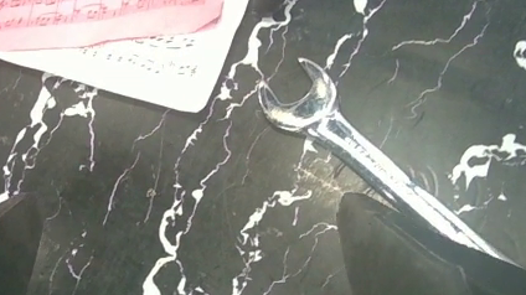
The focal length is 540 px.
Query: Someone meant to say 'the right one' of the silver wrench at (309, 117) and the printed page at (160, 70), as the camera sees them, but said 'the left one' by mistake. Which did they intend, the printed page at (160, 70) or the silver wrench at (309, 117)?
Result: the silver wrench
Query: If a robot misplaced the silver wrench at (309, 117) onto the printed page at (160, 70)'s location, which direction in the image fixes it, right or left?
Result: right
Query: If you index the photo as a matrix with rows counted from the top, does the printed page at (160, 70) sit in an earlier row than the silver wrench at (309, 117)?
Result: yes
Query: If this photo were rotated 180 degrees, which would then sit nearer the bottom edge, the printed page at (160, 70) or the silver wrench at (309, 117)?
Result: the printed page
